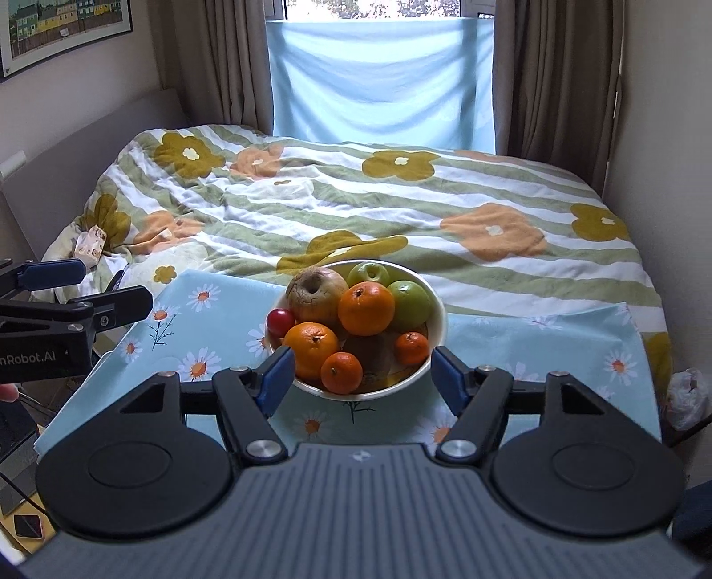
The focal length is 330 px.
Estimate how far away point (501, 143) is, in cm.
131.5
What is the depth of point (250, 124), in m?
1.55
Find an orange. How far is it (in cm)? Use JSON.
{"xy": [367, 306], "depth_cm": 31.4}
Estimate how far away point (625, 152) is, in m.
0.91
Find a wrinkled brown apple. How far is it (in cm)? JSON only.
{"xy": [315, 292], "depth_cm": 35.5}
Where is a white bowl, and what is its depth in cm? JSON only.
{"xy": [436, 324], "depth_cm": 35.4}
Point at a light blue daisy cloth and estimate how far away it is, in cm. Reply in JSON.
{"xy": [204, 326], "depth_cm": 40.3}
